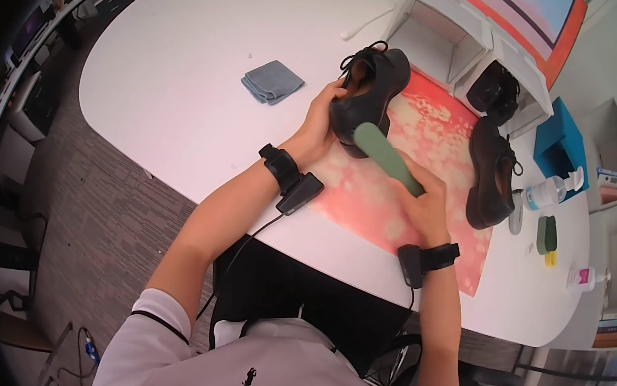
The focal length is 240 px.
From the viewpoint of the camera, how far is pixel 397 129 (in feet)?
1.403

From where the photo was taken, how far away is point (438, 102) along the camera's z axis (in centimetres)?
46.7

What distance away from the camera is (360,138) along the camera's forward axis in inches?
11.25

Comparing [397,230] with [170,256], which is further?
[397,230]

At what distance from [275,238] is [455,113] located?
0.498 m

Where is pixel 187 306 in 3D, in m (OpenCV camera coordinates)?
(-0.136, 0.120, 0.211)

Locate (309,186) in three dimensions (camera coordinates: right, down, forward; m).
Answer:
(0.001, -0.009, 0.333)

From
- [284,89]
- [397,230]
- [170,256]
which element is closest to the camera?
[170,256]

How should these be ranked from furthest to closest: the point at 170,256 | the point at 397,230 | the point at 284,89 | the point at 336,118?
1. the point at 284,89
2. the point at 397,230
3. the point at 336,118
4. the point at 170,256

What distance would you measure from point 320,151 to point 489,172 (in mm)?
326

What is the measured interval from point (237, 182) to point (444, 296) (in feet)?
1.147

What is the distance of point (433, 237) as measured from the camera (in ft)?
1.024

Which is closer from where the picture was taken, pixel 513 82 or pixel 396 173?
pixel 396 173

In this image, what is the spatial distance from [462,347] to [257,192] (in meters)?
1.354

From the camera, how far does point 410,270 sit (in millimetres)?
326

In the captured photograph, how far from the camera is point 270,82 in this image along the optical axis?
41.3cm

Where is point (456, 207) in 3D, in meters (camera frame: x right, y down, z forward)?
(0.288, 0.025, 0.393)

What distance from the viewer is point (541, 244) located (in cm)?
37.4

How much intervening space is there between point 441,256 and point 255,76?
1.505 feet

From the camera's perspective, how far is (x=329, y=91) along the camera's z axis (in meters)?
0.323

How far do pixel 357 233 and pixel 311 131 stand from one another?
0.169m

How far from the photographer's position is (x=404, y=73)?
1.185 feet

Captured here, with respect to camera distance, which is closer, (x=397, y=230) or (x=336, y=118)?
(x=336, y=118)
